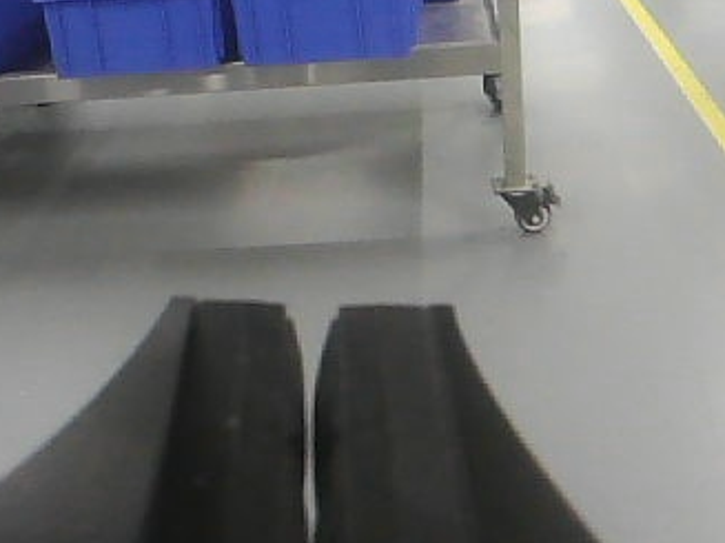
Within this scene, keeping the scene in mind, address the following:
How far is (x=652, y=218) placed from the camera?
219.4cm

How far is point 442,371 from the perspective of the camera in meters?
0.100

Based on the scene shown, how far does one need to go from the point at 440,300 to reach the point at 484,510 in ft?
6.222

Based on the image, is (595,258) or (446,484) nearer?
(446,484)

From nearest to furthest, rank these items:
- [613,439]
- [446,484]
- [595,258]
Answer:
[446,484]
[613,439]
[595,258]

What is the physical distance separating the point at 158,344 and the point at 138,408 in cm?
1.1

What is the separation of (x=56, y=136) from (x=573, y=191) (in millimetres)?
1410

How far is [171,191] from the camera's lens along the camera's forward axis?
2.500m

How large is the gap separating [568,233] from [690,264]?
0.779 ft

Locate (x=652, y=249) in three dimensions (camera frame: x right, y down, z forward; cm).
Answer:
(53.3, -4.5, 208.3)

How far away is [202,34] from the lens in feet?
6.472

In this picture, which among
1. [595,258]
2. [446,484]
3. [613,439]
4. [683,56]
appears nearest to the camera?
[446,484]

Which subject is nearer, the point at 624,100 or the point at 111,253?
the point at 111,253

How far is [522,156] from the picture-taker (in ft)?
6.952

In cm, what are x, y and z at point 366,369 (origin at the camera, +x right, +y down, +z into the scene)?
(0.0, 0.9, 9.9)

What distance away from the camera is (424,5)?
2330 mm

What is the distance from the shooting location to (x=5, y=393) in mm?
1822

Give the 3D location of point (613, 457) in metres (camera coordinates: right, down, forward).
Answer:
(0.338, 0.249, 1.576)

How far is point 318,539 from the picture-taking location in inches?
3.31

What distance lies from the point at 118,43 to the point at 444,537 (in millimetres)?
2015

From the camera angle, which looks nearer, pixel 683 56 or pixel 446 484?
pixel 446 484

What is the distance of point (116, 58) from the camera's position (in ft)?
6.581

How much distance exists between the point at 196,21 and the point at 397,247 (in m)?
0.594
